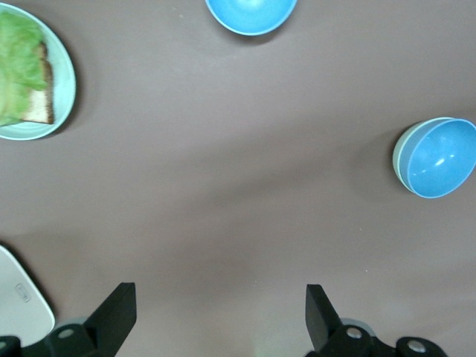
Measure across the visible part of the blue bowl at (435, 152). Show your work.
Physical size ≈ 12.8 cm
Edge pixels: (434, 119), (434, 197)
Size in pixels = 197 - 119 = 78 px
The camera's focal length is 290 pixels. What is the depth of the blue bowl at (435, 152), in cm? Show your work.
Depth = focal length × physical size / size in pixels = 290 × 12.8 / 78 = 47.6 cm
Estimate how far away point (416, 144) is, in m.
0.45
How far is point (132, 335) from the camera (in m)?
0.62
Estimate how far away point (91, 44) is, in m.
0.45
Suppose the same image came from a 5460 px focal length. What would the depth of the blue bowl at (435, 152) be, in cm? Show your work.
Depth = focal length × physical size / size in pixels = 5460 × 12.8 / 78 = 896.0 cm
